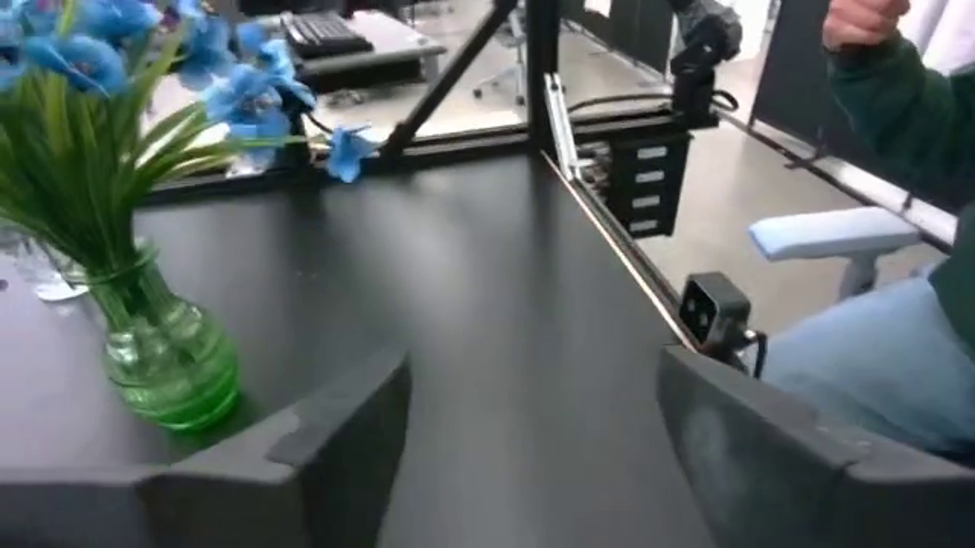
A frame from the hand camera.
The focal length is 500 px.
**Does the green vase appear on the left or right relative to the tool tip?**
left

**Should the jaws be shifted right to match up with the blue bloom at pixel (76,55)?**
No.

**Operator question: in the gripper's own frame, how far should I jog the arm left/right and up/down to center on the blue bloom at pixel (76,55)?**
Left by 18.3 cm, up by 7.3 cm.

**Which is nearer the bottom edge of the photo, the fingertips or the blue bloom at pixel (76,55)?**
The fingertips.

